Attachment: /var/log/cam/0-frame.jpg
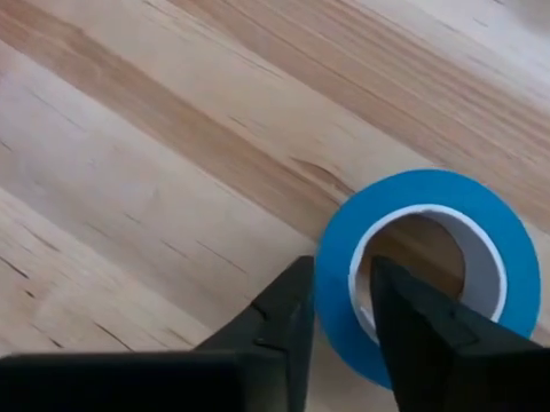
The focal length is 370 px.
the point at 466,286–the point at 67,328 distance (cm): 13.2
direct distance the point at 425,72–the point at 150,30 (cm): 9.7
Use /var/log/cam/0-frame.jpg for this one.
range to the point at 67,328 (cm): 13.2
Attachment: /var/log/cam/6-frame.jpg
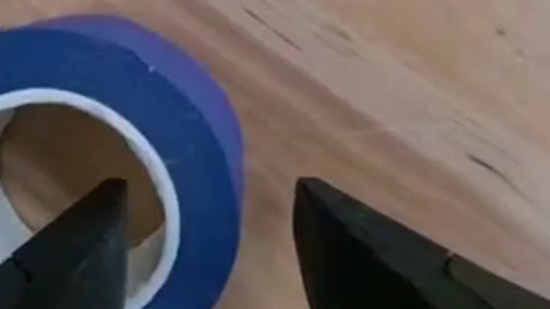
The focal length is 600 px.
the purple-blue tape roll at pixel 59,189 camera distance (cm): 11.8
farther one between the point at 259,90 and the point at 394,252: point at 259,90
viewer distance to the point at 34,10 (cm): 10.6
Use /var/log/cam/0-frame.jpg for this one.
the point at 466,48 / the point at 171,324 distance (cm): 13.6
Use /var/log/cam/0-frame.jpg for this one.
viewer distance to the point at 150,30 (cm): 13.5
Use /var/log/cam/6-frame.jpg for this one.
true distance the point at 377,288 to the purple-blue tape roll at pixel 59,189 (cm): 6.8
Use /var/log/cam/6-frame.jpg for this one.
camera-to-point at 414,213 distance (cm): 12.1
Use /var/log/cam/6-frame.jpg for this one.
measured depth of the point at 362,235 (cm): 8.5
